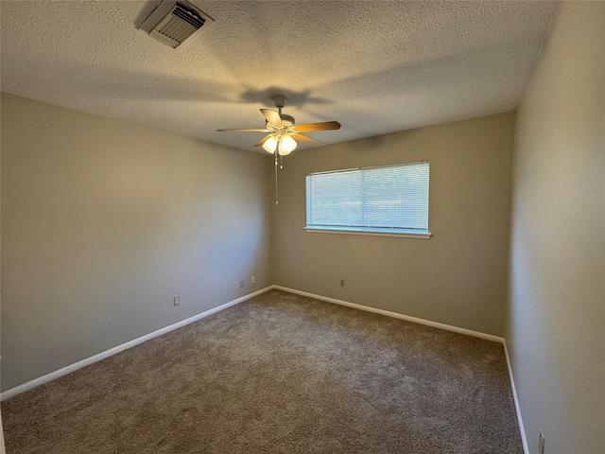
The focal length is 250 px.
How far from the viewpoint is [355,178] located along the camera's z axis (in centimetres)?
368

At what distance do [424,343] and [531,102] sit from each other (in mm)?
2385

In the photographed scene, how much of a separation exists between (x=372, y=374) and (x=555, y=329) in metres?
1.53

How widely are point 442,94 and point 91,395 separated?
3831 millimetres

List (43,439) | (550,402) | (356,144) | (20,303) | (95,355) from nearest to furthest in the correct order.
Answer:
(550,402), (43,439), (20,303), (95,355), (356,144)

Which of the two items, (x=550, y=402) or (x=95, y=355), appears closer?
(x=550, y=402)

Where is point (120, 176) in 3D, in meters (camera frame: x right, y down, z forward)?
(-1.92, -0.53, 2.66)

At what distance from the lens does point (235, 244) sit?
3945 mm

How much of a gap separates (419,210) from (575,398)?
2.48 metres

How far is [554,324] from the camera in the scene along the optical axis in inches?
45.5

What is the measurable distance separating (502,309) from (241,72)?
3.39 metres

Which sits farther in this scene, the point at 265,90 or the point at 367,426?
the point at 265,90

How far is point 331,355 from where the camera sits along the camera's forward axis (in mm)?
2588

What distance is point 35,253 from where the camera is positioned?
2.16 meters

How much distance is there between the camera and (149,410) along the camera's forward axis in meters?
1.88

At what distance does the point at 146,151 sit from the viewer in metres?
2.87

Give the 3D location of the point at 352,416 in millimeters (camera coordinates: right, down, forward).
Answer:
(357, 1362, 1812)

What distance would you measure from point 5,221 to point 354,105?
3067 millimetres

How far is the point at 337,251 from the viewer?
3881 millimetres

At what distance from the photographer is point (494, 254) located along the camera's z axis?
2.71m

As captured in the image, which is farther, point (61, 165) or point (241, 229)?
point (241, 229)

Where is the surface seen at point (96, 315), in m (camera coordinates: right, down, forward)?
(-2.07, 0.89, 2.54)

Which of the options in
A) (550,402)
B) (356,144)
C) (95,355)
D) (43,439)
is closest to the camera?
(550,402)
